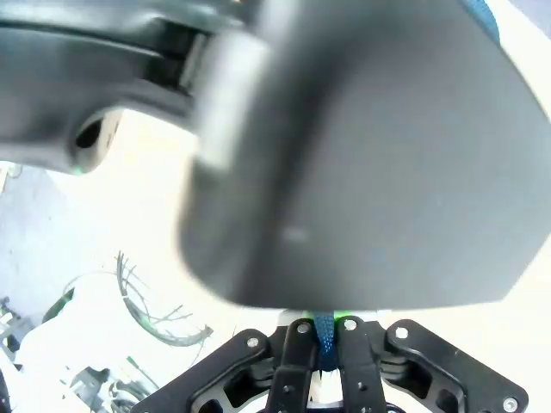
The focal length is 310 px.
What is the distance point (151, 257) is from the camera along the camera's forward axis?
1.302ft

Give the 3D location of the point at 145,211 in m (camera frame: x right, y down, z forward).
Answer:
(-0.165, -0.007, 0.394)

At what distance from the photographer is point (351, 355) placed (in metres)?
0.085

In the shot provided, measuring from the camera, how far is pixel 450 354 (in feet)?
0.260

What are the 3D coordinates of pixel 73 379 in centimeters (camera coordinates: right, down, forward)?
(-40.2, 33.4, 49.0)

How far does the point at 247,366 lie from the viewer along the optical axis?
0.291 ft

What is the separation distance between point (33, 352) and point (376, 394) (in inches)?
26.22

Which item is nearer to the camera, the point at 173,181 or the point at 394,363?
the point at 394,363

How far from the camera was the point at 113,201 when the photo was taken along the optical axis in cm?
40.5

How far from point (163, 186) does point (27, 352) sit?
46.7 centimetres

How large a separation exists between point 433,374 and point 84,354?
697 millimetres

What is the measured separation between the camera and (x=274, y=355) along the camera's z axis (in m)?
0.095

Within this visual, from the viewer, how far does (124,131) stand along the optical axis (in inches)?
15.39

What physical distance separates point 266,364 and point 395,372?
0.144 feet

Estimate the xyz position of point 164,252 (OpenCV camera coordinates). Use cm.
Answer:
(-13.9, 4.7, 39.3)

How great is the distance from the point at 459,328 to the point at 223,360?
1.135 ft

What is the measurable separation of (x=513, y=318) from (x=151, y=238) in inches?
19.23

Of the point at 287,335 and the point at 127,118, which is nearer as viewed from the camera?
the point at 287,335

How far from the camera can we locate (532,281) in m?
0.291

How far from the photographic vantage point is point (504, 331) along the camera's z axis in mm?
303
